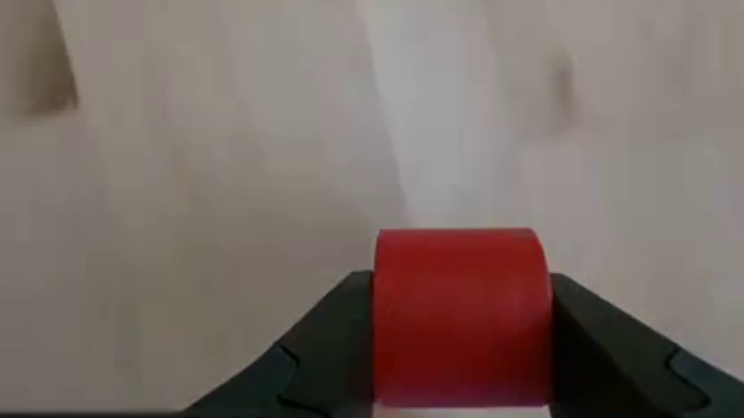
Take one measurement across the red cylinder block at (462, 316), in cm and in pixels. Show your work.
Actual size ≈ 3.2 cm
Endpoints: (462, 229), (462, 408)
Apparent size = 408 - 229 = 179 px
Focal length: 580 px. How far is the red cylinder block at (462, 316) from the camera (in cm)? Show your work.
Distance from the camera = focal length × actual size / apparent size = 580 × 3.2 / 179 = 10.4 cm
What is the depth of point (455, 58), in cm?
21.4
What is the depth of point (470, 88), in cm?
21.5
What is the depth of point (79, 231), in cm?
18.0
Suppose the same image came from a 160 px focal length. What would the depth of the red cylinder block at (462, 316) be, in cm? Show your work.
Distance from the camera = focal length × actual size / apparent size = 160 × 3.2 / 179 = 2.9 cm
